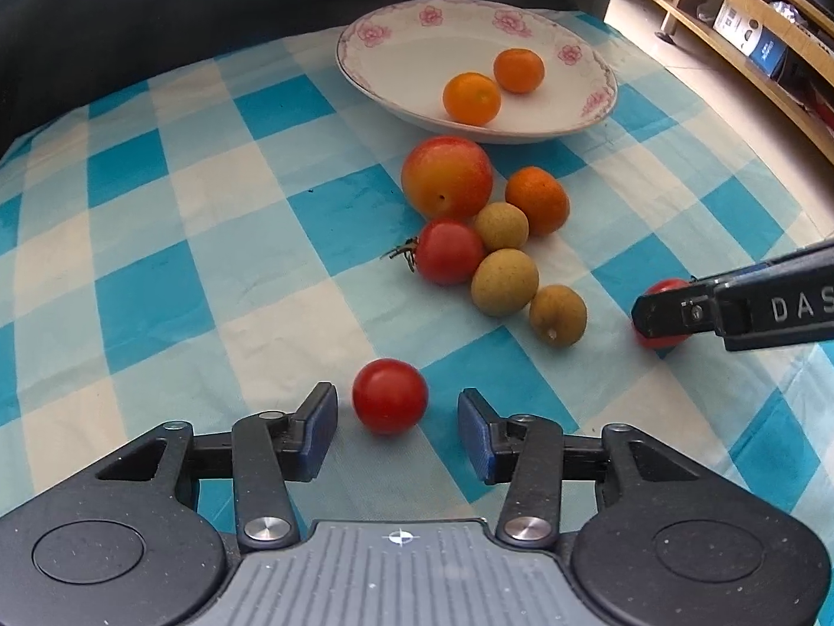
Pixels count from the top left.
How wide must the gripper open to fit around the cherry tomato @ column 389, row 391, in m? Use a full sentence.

Width-wise, the cherry tomato @ column 389, row 391 comes in at 0.025 m.

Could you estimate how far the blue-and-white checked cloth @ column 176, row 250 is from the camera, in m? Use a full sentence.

The blue-and-white checked cloth @ column 176, row 250 sits 0.198 m from the camera.

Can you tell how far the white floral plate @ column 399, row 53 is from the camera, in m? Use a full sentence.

Relative to the camera, the white floral plate @ column 399, row 53 sits at a depth of 0.278 m.

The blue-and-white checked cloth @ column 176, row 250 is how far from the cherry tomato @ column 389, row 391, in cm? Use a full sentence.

The distance from the cherry tomato @ column 389, row 391 to the blue-and-white checked cloth @ column 176, row 250 is 13.3 cm.

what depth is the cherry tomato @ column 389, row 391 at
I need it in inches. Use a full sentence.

Along the camera's viewing axis, the cherry tomato @ column 389, row 391 is 5.5 in out.

